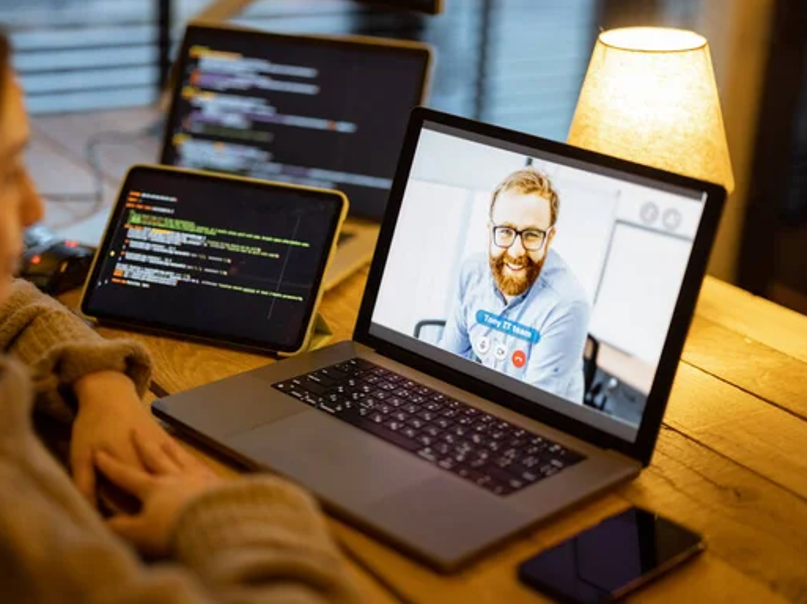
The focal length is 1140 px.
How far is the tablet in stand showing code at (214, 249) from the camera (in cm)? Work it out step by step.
Endpoints: (96, 248), (322, 292)
Real size ~ 25.4 cm
Size in pixels = sqrt((322 - 96)**2 + (292 - 248)**2) = 230 px
Depth = focal length * real size / size in pixels = 1140 * 25.4 / 230 = 125.9 cm
